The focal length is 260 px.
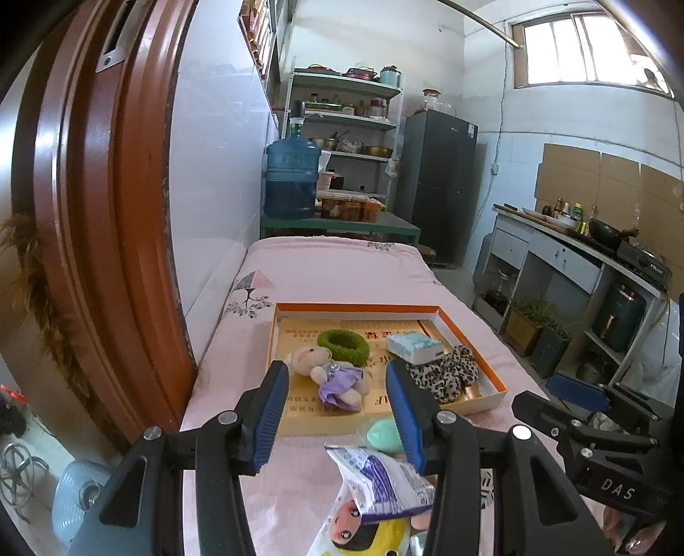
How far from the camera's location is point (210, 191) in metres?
0.368

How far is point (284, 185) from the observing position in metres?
1.139

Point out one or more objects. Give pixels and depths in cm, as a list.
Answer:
- snack packet (375, 474): 16.5 cm

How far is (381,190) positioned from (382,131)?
23.79 inches

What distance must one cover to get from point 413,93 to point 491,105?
2.605 ft

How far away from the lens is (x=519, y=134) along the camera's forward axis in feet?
4.909

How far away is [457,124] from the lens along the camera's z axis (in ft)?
5.691

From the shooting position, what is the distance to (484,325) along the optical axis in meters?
0.492

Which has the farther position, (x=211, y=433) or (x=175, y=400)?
(x=175, y=400)

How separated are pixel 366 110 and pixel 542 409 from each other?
2681 mm

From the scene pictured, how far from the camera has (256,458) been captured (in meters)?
0.065

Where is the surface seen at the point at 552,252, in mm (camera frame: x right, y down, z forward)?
(1082, -233, 989)

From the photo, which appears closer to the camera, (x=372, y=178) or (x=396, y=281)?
(x=396, y=281)

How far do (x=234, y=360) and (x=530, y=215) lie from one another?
5.034 feet

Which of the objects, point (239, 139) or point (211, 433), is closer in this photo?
point (211, 433)

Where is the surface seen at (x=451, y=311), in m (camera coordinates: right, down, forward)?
(0.243, 0.028, 0.530)

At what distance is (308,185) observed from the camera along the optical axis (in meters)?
1.171

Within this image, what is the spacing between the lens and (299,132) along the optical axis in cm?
105.0
